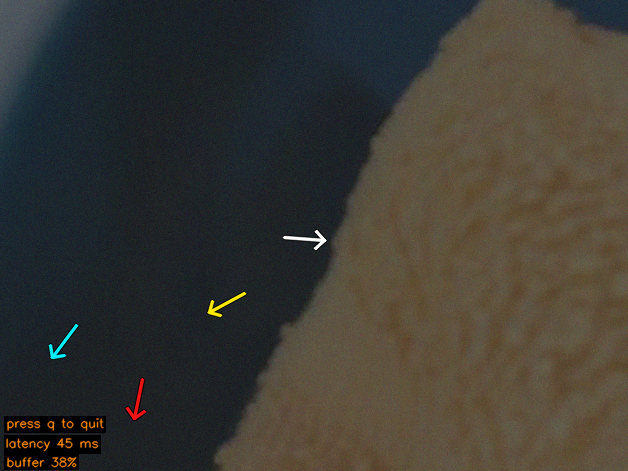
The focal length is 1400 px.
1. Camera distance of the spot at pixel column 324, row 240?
around 20.0 cm
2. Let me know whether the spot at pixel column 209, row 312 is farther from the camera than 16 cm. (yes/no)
yes
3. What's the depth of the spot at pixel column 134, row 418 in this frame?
around 20.0 cm
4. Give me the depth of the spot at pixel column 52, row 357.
around 20.0 cm
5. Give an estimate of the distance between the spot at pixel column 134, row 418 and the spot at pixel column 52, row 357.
around 1.4 cm
